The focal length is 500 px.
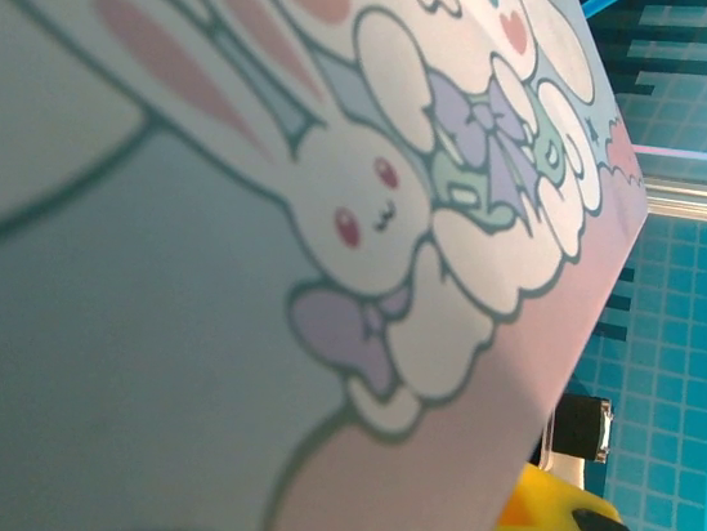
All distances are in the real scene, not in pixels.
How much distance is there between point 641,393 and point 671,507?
0.14 metres

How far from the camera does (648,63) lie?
532 mm

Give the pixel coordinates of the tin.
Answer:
[214, 281]

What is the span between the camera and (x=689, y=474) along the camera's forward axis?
59.2cm

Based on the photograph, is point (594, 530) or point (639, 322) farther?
point (639, 322)

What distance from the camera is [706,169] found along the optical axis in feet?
2.15

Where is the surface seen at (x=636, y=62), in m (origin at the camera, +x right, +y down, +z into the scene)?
(0.310, -0.222, 0.535)

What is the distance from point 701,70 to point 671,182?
0.21 metres

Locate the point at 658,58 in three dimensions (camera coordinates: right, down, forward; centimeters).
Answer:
(32.8, -22.2, 52.4)

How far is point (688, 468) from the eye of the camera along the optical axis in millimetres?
595

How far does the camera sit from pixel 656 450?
24.03 inches

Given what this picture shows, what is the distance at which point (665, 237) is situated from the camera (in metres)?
0.70

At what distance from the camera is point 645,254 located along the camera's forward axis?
698mm

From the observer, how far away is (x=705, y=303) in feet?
2.16

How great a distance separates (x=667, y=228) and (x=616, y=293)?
0.409 feet

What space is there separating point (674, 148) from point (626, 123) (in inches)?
3.14
